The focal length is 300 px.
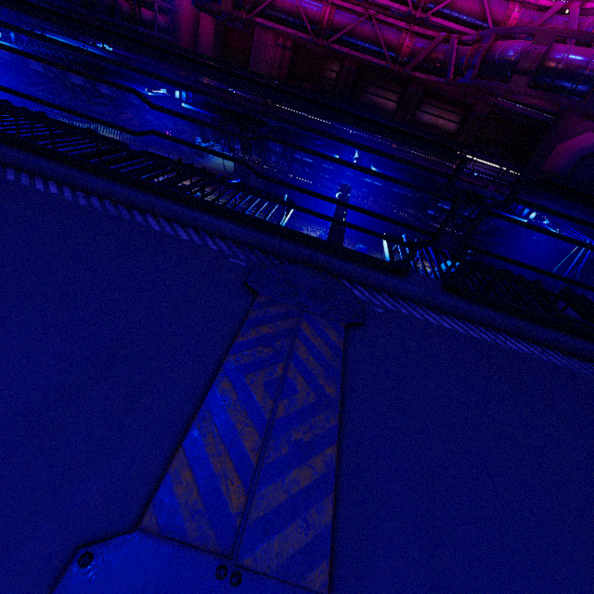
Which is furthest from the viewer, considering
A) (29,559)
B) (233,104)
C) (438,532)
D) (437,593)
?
(233,104)

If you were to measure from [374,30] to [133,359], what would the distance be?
2373cm

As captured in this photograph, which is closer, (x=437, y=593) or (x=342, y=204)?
(x=437, y=593)

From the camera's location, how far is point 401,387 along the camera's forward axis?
213cm

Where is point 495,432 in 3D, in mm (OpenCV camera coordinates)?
(1354, 929, 2029)

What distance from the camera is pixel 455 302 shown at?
314 cm

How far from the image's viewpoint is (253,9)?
18594mm

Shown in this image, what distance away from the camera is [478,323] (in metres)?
3.17

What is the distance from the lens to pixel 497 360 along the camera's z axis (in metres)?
2.73

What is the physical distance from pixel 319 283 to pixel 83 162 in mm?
2853

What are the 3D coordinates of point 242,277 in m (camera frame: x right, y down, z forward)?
(-0.49, -0.17, 2.67)

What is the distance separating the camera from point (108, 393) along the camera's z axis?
1.53 metres

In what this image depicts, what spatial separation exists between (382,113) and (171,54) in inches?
980

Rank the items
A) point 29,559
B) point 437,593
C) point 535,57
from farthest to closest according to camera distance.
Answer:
point 535,57 → point 437,593 → point 29,559

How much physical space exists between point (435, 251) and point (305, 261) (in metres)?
3.37

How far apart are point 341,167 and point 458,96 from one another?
14586 millimetres

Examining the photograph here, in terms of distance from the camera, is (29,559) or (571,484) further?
(571,484)

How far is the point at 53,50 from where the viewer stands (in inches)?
508

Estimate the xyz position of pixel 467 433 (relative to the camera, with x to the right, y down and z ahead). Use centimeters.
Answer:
(112, 90, 196)

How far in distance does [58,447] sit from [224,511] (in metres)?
0.77

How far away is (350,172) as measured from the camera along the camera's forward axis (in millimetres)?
14617

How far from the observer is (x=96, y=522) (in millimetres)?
1134

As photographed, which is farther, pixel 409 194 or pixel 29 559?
pixel 409 194
